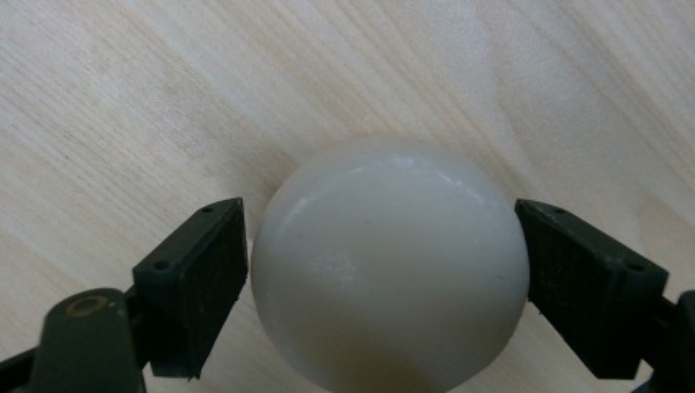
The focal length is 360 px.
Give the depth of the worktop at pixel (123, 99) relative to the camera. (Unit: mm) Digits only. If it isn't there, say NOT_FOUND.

103

